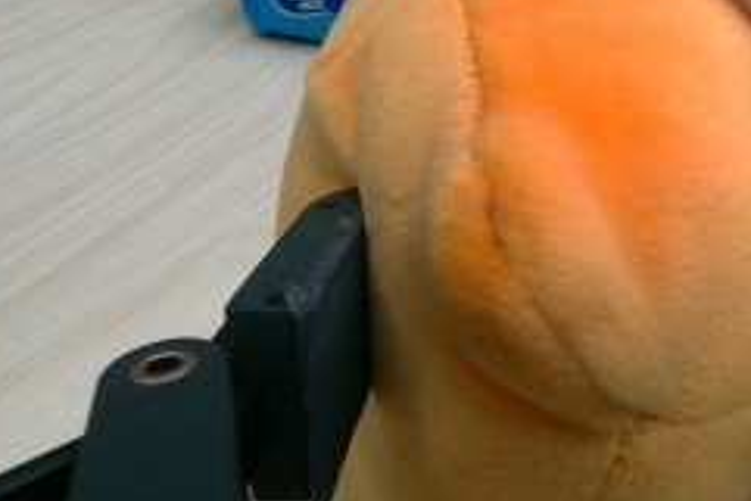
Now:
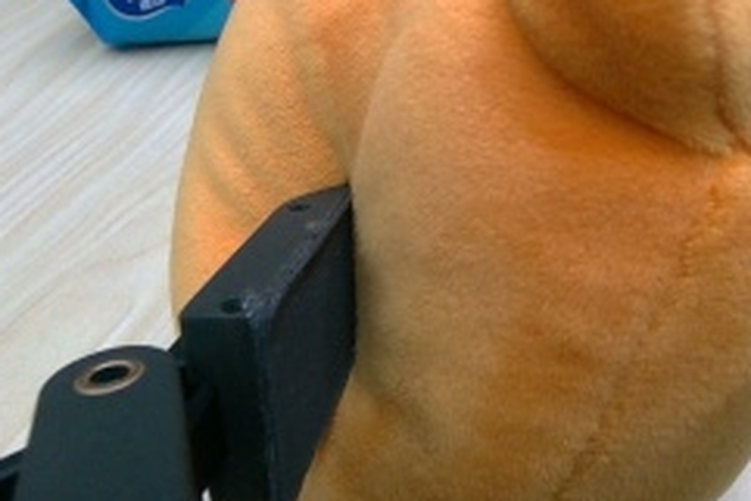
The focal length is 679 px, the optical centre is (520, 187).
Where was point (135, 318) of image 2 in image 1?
hidden
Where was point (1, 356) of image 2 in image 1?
[171, 297]
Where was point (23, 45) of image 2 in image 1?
[174, 10]
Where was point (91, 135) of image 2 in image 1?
[241, 111]
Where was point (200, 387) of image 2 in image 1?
on the gripper
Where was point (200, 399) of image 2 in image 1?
on the gripper
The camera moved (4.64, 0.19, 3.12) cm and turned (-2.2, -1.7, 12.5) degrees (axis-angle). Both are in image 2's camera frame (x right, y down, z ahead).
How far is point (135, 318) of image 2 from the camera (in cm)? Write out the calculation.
In image 1: hidden, so can't triangulate
Depth ~ 18.4 cm
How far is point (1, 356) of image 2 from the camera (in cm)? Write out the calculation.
In image 1: (171, 297)
Lens distortion: small
Corrected for the turn = (171, 297) rotated by (2.2, 1.7, -12.5) degrees = (227, 338)
Shift in x = 227 - 1 = 226 px
Pixels from centre = 227 - 520 = -293 px
Depth = (focal length * move right - pixels from centre * move ahead) / shift = (679 * 4.64 - (-293) * 3.12) / 226 = (3150.56 - (-914.16)) / 226 = 4064.72 / 226 = 18.0 cm
